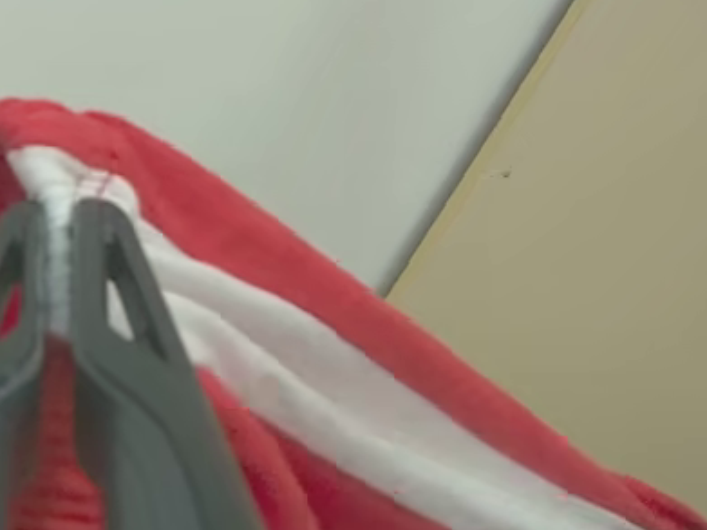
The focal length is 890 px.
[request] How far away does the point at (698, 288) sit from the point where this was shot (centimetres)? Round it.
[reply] 105 cm
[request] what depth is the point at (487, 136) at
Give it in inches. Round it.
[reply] 51 in
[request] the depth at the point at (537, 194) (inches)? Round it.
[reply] 44 in
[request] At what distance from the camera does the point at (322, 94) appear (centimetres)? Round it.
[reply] 99 cm
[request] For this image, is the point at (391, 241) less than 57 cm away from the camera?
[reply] No
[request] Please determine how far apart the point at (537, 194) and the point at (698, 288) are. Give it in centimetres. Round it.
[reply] 19 cm
